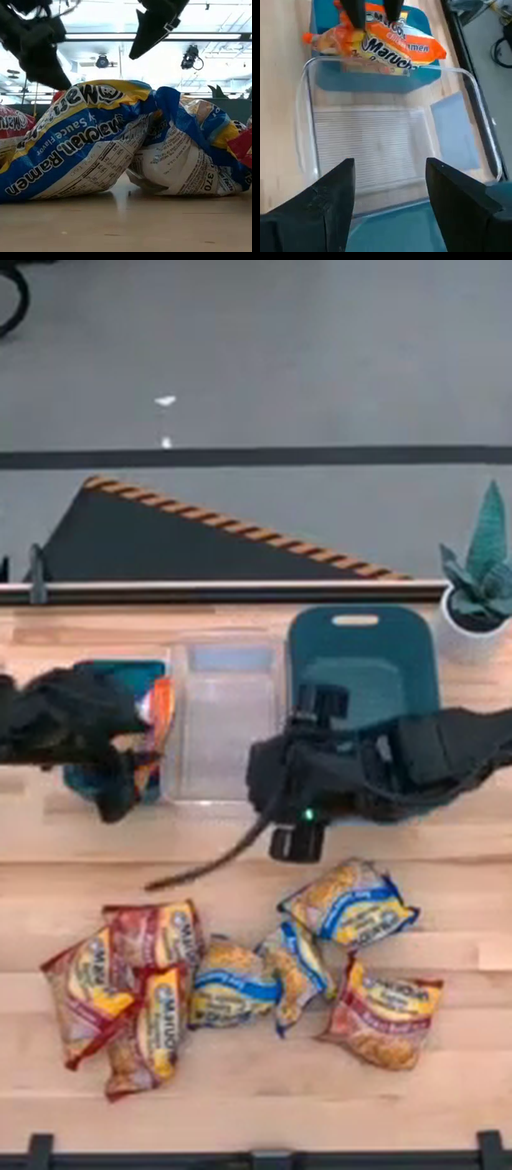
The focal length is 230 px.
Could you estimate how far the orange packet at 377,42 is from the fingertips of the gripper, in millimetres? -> About 145 mm
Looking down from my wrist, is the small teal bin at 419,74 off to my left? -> No
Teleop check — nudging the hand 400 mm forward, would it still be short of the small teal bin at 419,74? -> No
